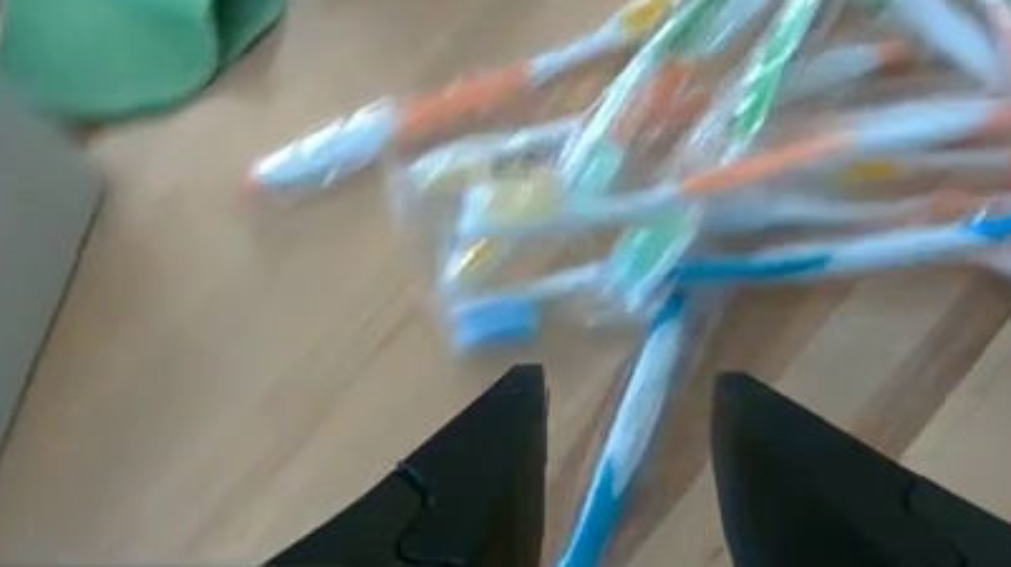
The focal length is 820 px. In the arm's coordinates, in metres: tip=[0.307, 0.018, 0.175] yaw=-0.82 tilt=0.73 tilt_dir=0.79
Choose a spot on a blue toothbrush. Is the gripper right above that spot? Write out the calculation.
Blue toothbrush: pixel (603, 492)
Spot straight below the gripper: (600, 518)
Offset right in the picture ≈ 0.001 m
Offset up in the picture ≈ 0.009 m
Picture right, in the arm's axes = (cos(yaw), sin(yaw)) = (cos(-0.82), sin(-0.82)) = (0.682, -0.731)
Picture up, in the arm's axes = (-sin(yaw), cos(yaw)) = (0.731, 0.682)
Move = offset right × picture right + offset up × picture up = 0.001 × (0.682, -0.731) + 0.009 × (0.731, 0.682) = (0.007, 0.005) m
Target = tip + move = (0.307, 0.018) + (0.007, 0.005) = (0.314, 0.023) m
Distance to move = √(0.007² + 0.005²) = 0.009 m
Lined up (within 0.02 m)? 0.009 < 0.02, so yes
